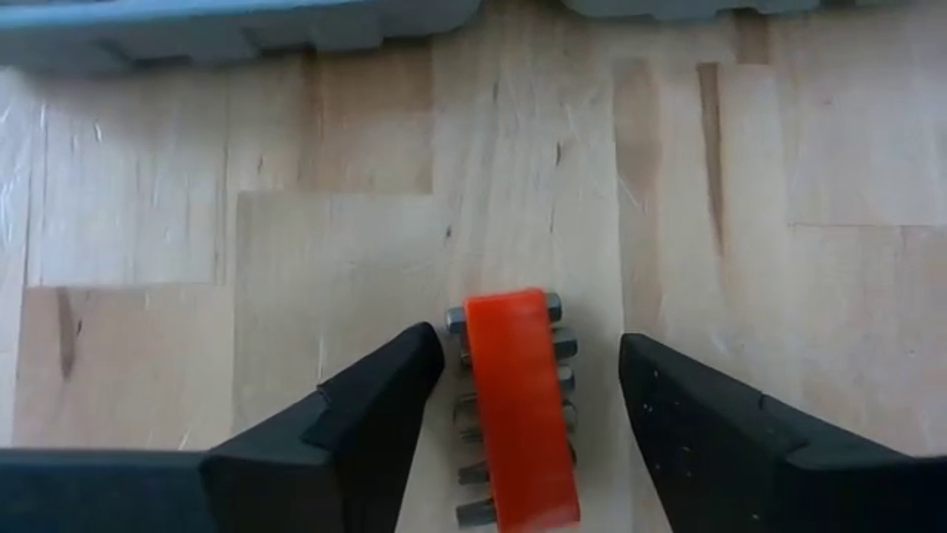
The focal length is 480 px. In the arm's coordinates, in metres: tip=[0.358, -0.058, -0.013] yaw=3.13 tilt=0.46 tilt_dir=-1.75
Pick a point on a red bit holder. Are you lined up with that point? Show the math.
Red bit holder: at (517, 407)
Spot straight below the gripper: (521, 354)
Gap right in the image ~ -0.004 m
Gap up in the image ~ -0.009 m
Image right, in the arm's axes = (cos(yaw), sin(yaw)) = (cos(3.13), sin(3.13)) = (-1.000, 0.012)
Image up, in the arm's axes = (-sin(yaw), cos(yaw)) = (-0.012, -1.000)
Move = gap right * image right + gap up * image up = -0.004 * (-1.000, 0.012) + (-0.009) * (-0.012, -1.000) = (0.004, 0.009) m
New position = tip + move = (0.358, -0.058) + (0.004, 0.009) = (0.362, -0.049) m
Length of the move = sqrt(0.004**2 + 0.009**2) = 0.010 m
Lined up (within 0.02 m)? 0.010 < 0.02, so yes
